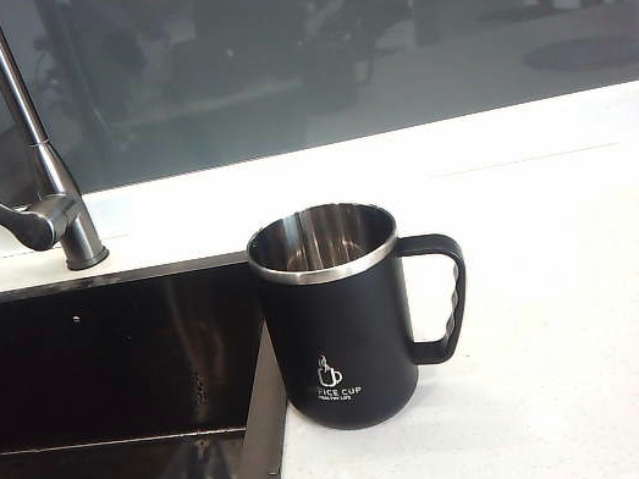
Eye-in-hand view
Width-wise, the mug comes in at 11 cm.
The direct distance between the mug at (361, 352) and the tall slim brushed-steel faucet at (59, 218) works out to 38 cm.
